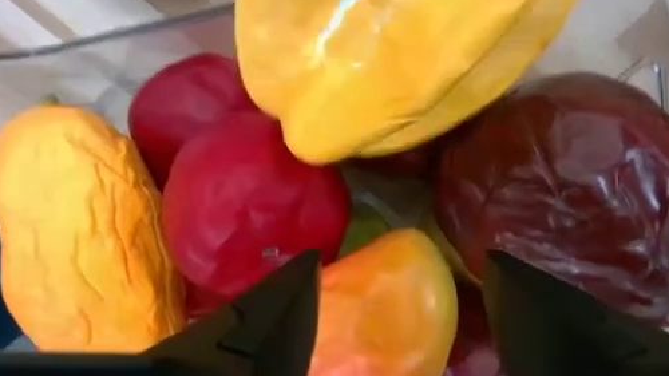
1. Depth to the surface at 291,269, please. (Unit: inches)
3.6
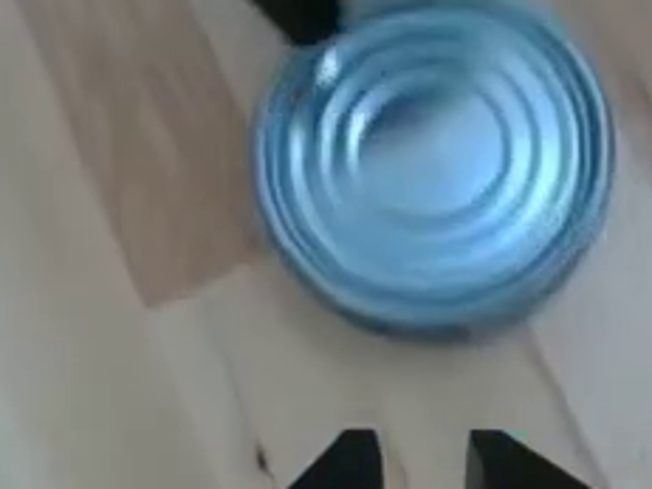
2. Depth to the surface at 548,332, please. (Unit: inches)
9.2
